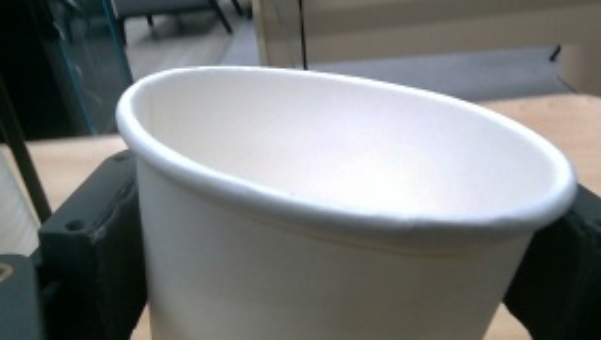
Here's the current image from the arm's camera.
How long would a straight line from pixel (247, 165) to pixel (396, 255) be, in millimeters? 75
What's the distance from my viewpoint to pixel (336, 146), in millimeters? 129
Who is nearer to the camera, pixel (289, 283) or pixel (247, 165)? pixel (289, 283)
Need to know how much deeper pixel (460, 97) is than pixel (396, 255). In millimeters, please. 1819
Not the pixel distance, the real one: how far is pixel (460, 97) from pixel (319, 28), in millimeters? 784
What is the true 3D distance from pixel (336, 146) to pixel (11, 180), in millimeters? 140
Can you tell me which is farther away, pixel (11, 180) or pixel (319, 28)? pixel (319, 28)
